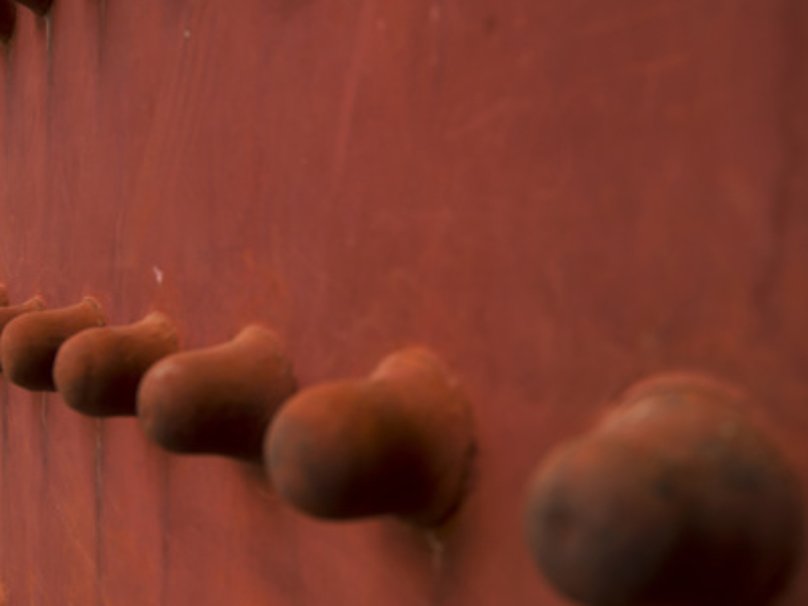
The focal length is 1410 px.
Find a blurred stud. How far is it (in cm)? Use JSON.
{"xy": [669, 506], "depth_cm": 55.2}
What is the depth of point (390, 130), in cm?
70.4
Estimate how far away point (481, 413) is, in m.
0.67
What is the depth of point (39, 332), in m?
0.94
